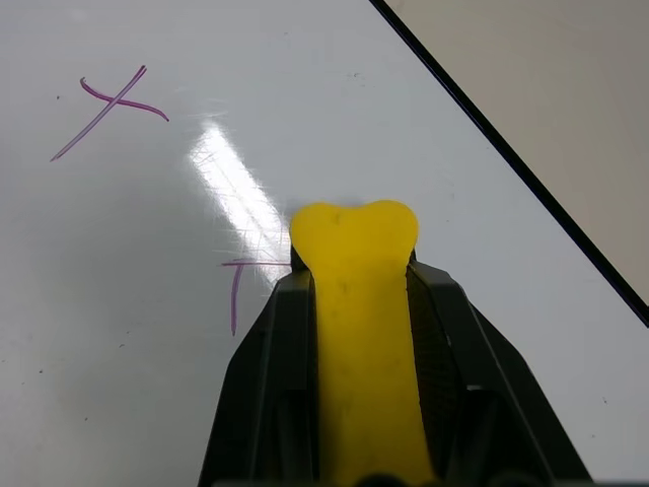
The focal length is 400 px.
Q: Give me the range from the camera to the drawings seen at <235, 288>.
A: 122 millimeters
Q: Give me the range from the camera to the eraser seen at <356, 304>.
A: 91 millimeters
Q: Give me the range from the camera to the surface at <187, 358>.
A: 115 millimeters
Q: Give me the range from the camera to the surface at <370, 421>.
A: 79 millimeters
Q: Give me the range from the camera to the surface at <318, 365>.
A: 83 millimeters
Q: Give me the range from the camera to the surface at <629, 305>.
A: 127 millimeters
